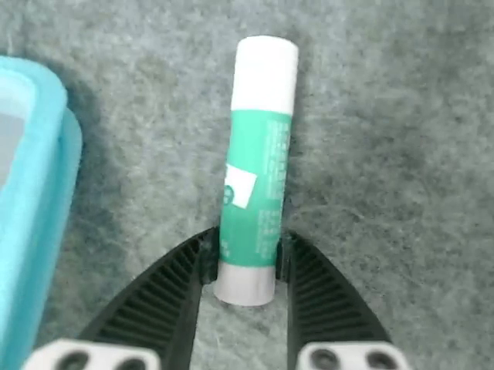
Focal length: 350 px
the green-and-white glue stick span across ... 1.9 cm
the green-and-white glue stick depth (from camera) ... 10.8 cm
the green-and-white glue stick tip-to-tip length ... 8.4 cm
